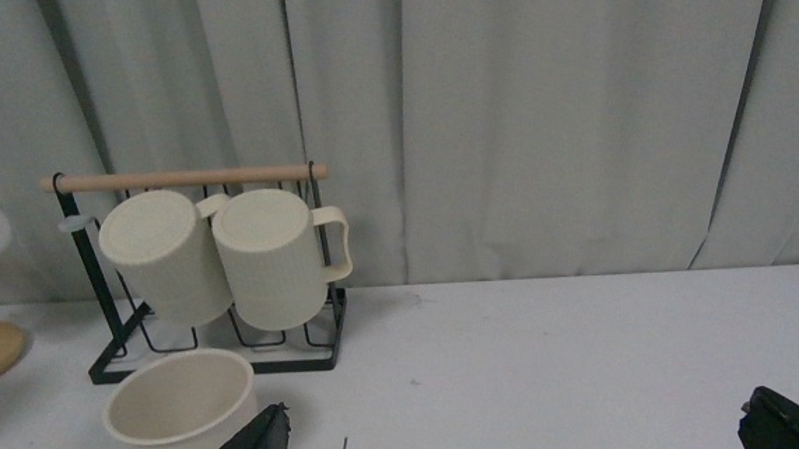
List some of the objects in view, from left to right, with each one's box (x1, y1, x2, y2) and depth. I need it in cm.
black metal mug rack: [41, 162, 347, 385], 49.5 cm
white mug: [99, 190, 232, 326], 42.4 cm
white mug: [213, 189, 353, 330], 44.3 cm

